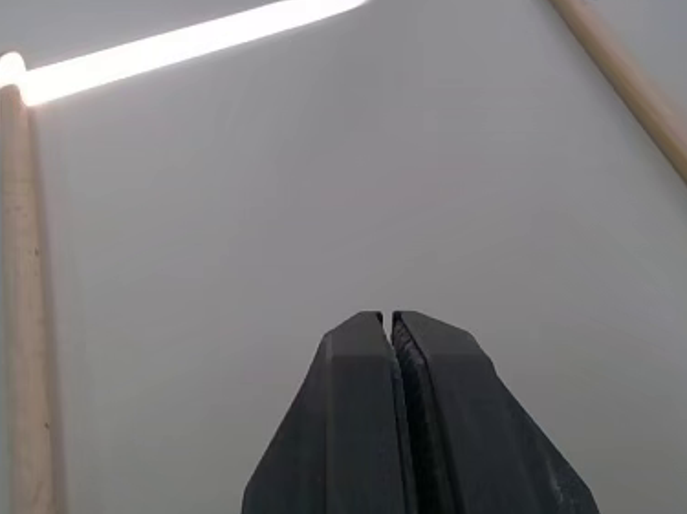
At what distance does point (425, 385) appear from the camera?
0.247 ft

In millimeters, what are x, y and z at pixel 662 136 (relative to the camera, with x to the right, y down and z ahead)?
(80, -30, 184)

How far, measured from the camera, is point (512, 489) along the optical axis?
0.063 m

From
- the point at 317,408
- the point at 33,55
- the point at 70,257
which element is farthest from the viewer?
the point at 33,55

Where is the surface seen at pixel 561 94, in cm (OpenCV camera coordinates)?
(6.3, -4.7, 21.2)

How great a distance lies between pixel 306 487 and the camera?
64 millimetres

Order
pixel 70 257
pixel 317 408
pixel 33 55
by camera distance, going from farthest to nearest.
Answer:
pixel 33 55
pixel 70 257
pixel 317 408

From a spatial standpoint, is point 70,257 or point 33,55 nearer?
point 70,257

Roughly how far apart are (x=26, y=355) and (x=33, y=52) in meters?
0.161

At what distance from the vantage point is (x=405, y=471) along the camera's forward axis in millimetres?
66

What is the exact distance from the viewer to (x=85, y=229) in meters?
0.174

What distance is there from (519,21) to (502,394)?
20.8cm

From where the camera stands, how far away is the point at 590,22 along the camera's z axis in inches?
9.28

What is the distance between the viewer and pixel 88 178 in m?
0.193

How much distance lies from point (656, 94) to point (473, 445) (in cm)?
16.3

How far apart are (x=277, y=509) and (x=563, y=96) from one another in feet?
0.583

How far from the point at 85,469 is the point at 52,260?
63 millimetres

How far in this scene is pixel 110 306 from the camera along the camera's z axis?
0.496 feet

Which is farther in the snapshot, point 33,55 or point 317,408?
point 33,55

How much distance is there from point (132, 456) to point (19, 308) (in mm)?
49

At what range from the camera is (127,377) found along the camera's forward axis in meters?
0.135

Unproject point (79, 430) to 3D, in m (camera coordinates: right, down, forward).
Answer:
(-0.047, 0.031, 0.125)
